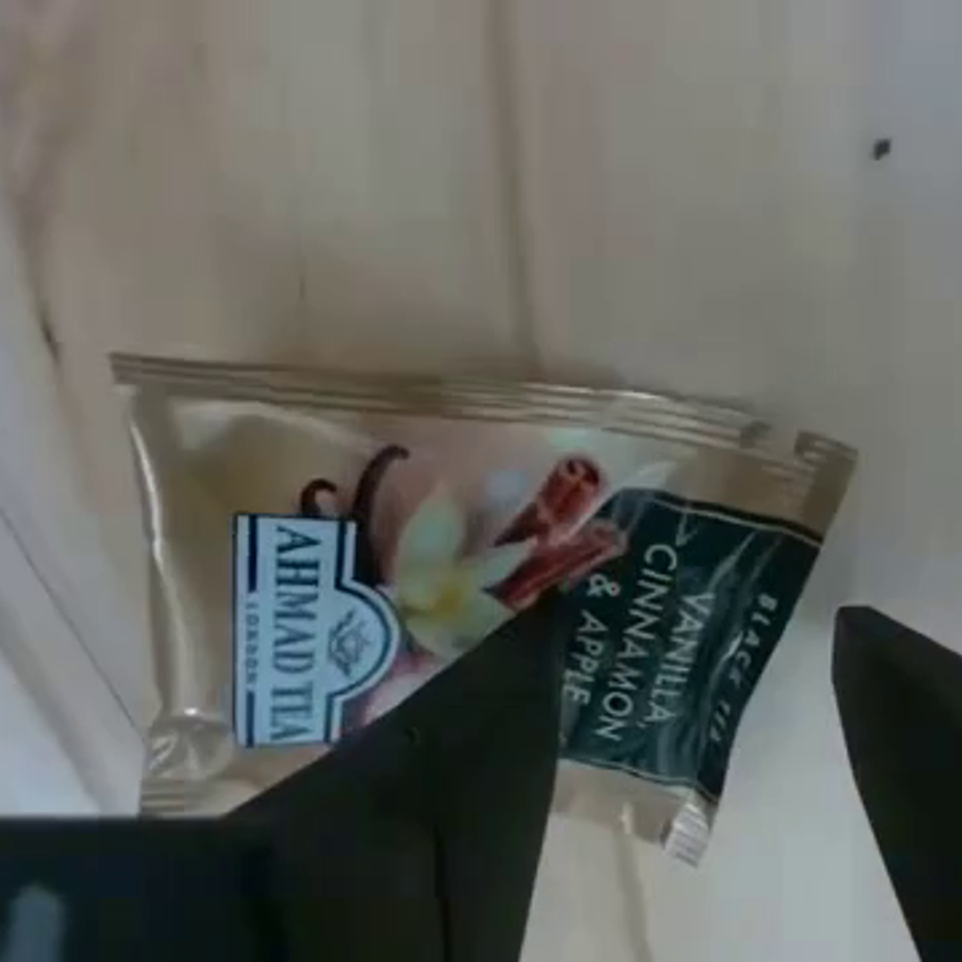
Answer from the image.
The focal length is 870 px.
Q: distance camera the beige vanilla-cinnamon sachet at pixel column 458, row 602
A: 9.4 cm
Q: To center the beige vanilla-cinnamon sachet at pixel column 458, row 602 on the gripper's axis, what sideways and vertical motion is required?
A: 2.7 cm left, 1.0 cm up
